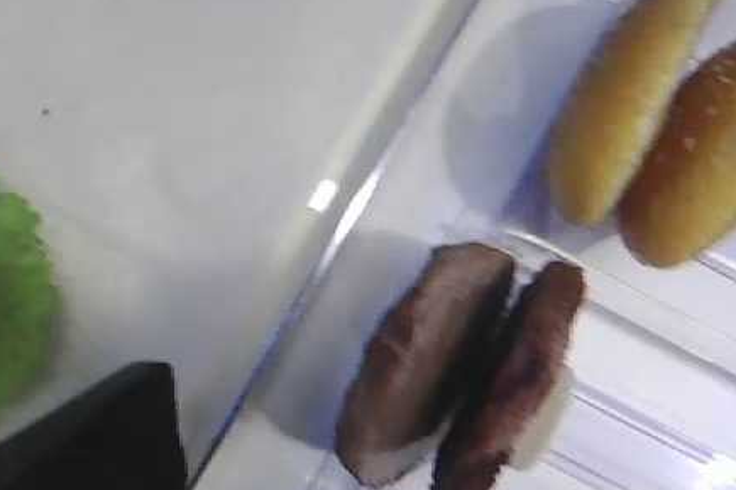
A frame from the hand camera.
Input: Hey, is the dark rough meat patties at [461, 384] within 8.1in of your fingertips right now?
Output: Yes
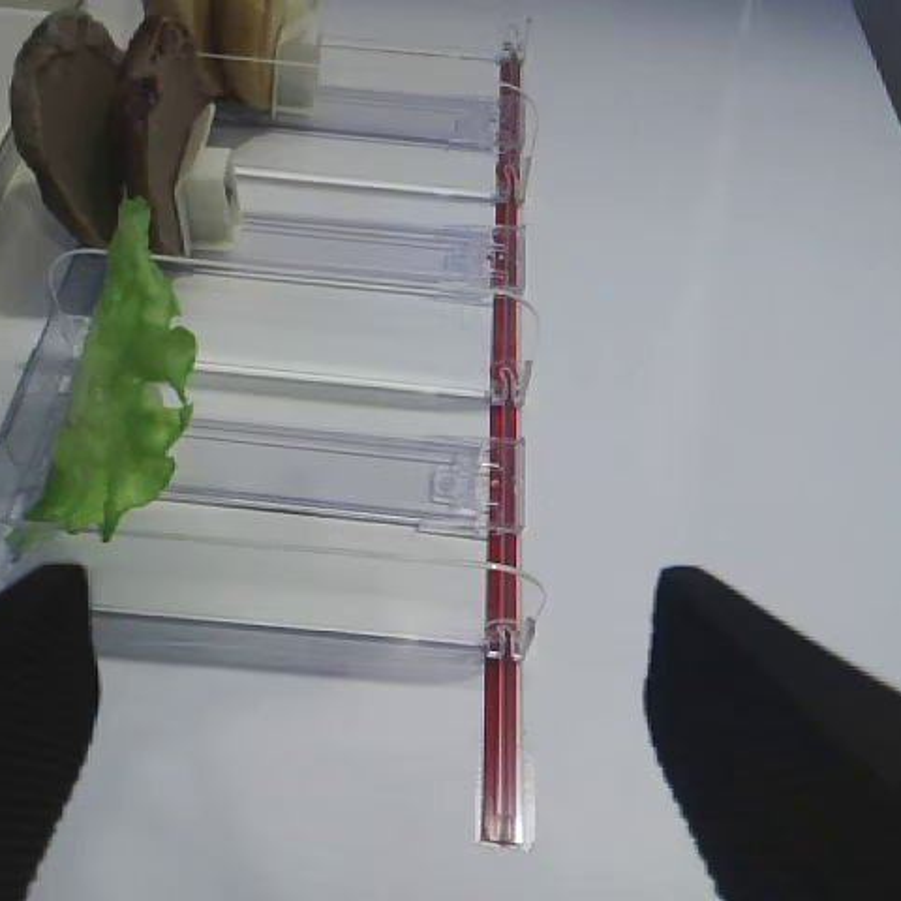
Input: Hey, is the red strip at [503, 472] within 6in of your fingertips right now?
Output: No
